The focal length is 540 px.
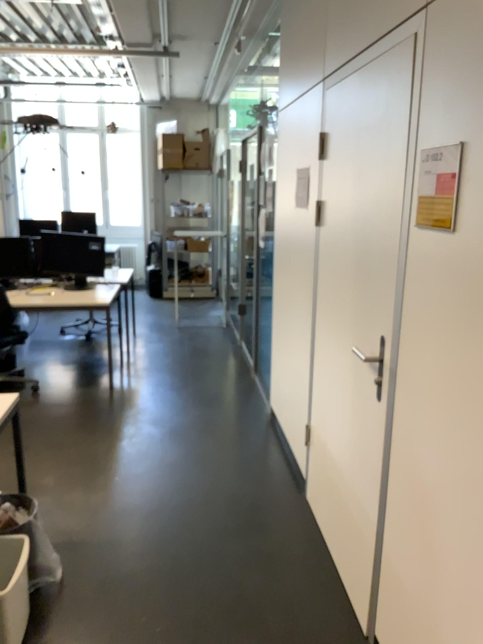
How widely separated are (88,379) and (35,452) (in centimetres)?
125

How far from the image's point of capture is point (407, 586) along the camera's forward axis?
1.64 meters

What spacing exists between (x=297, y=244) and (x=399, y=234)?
5.30 ft

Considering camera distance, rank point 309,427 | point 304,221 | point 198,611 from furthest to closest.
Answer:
point 304,221 → point 309,427 → point 198,611

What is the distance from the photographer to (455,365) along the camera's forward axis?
1330 mm

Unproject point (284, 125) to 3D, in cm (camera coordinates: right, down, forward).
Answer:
(27, -115, 329)

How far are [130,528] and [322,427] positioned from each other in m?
1.03

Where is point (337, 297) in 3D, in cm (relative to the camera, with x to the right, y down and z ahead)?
(41, -8, 233)

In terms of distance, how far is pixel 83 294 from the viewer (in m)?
4.49

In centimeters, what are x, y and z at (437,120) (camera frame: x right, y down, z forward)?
(51, -50, 140)

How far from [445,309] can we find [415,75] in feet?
2.24

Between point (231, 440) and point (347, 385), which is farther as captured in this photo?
point (231, 440)

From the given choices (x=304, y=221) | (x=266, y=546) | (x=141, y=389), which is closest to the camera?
(x=266, y=546)

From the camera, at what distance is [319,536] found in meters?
2.54

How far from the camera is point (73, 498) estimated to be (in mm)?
2848

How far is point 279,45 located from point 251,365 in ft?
8.39

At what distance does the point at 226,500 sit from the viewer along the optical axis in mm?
2840

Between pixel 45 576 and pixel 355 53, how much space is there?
92.4 inches

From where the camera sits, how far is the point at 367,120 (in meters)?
1.92

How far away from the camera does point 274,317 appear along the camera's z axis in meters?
3.67

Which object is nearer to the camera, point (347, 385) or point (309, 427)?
point (347, 385)

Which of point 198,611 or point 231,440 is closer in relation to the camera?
point 198,611

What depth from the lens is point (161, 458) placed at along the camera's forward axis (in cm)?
328
